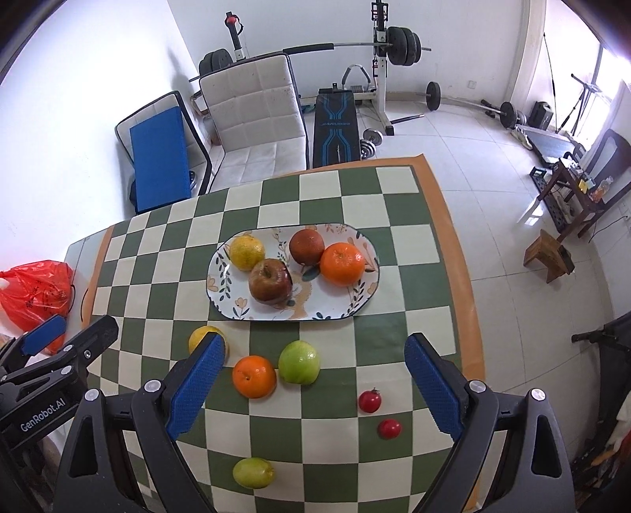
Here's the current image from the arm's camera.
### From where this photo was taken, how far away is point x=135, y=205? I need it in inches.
37.6

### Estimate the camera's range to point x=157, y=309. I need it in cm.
39.3

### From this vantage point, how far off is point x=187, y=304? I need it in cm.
38.9

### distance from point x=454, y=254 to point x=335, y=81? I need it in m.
1.956

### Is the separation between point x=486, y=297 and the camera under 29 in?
no

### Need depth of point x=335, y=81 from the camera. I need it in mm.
1578

